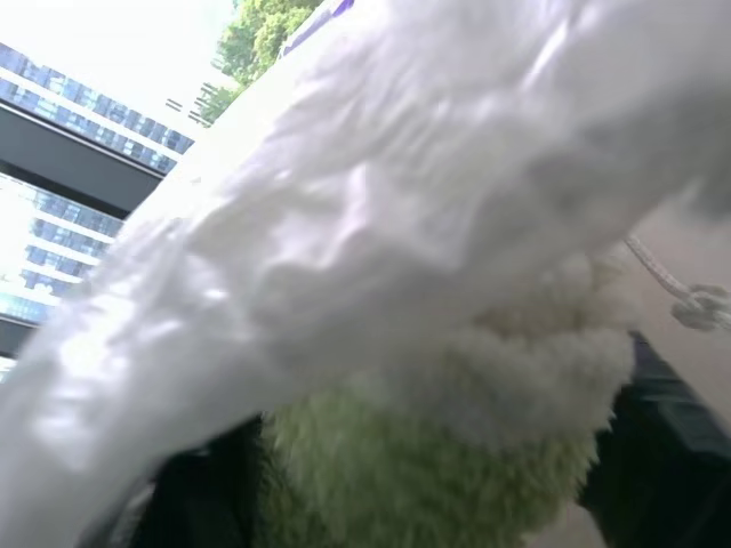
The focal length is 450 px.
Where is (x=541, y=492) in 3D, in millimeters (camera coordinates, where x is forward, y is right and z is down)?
(57, 23, 27)

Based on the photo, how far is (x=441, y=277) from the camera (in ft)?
0.194

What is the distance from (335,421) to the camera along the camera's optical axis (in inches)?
2.36

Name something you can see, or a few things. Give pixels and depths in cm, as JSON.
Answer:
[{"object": "towel", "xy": [456, 458], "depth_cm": 5.6}]

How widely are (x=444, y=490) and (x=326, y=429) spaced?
0.017m

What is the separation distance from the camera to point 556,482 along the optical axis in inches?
2.24

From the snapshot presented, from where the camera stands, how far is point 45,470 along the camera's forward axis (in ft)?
0.199

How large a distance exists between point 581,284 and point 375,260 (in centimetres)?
2.8

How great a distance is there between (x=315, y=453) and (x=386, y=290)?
0.078ft

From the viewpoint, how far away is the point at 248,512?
6.3 centimetres

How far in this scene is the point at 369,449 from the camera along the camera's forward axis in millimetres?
58

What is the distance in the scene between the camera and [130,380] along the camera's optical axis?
0.061 metres

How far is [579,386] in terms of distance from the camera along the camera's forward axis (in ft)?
0.187

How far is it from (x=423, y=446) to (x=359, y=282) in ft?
0.073

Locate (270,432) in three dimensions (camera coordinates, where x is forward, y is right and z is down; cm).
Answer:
(6.4, -1.3, 2.2)
